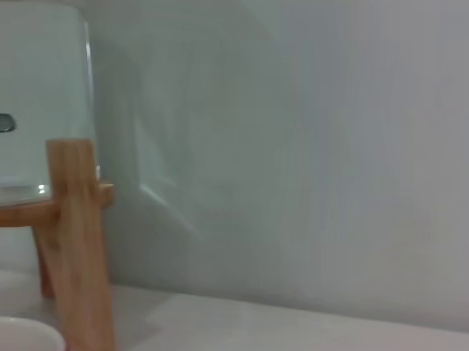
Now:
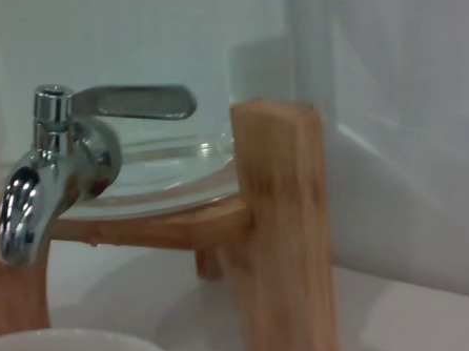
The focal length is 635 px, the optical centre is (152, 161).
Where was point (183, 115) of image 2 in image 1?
[7, 129]
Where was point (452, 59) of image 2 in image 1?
[202, 138]
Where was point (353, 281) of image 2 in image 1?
[152, 297]
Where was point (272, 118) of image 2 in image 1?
[66, 143]
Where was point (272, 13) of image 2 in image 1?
[77, 92]
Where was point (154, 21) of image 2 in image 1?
[1, 88]
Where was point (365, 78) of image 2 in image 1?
[156, 151]
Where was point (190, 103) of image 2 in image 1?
[12, 123]
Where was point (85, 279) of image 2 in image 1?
out of view
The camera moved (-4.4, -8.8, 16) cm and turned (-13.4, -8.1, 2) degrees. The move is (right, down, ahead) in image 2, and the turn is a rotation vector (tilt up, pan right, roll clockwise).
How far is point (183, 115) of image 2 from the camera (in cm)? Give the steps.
In image 1: (7, 129)
Lens distortion: small
With the camera's turn undone = (7, 129) rotated by (13.4, 8.1, -2) degrees = (92, -19)
Shift in y = -19 − 115 = -134 px
Pixels from centre = -19 − 161 = -180 px
Depth = (focal length × move down − pixels from centre × move ahead) ÷ shift = (635 × (-8.8) − (-180) × 16) ÷ (-134) = (-5588 − (-2880)) ÷ (-134) = -2708 ÷ (-134) = 20.2 cm
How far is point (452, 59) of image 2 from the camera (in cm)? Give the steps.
In image 1: (202, 138)
Lens distortion: small
With the camera's turn undone = (202, 138) rotated by (13.4, 8.1, -2) degrees = (294, -21)
Shift in x = 294 − 452 = -158 px
Pixels from centre = 294 − 152 = 142 px
Depth = (focal length × move right − pixels from centre × move ahead) ÷ shift = (635 × (-4.4) − 142 × 16) ÷ (-158) = (-2794 − 2272) ÷ (-158) = -5066 ÷ (-158) = 32.1 cm
